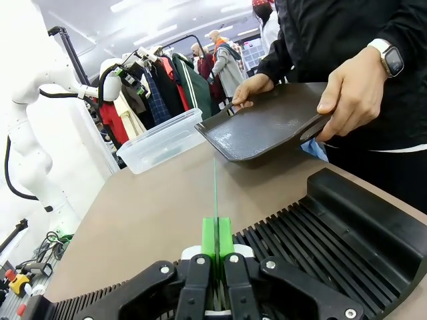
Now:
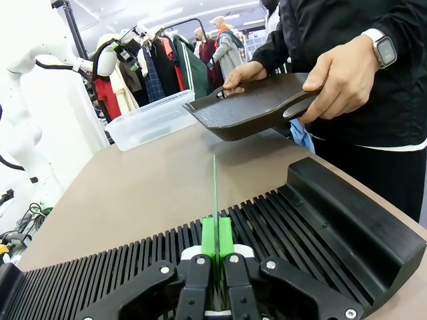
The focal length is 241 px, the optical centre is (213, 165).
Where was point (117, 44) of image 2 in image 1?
[121, 69]
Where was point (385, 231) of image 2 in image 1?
[404, 230]
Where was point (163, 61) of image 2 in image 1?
[165, 80]
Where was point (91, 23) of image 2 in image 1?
[88, 48]
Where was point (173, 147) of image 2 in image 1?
[187, 167]
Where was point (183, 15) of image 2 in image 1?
[178, 32]
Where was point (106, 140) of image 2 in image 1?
[115, 163]
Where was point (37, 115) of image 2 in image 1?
[43, 143]
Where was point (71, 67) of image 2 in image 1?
[76, 95]
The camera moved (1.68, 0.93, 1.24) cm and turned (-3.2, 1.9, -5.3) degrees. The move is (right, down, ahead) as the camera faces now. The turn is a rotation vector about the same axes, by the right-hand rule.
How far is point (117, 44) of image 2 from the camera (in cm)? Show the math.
Match in image 1: (121, 69)
Lens distortion: too large to triangulate
Depth by eye ≈ 70.2 cm
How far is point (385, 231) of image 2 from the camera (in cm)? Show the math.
Match in image 1: (404, 230)
Lens distortion: too large to triangulate
Depth by eye ≈ 13.9 cm
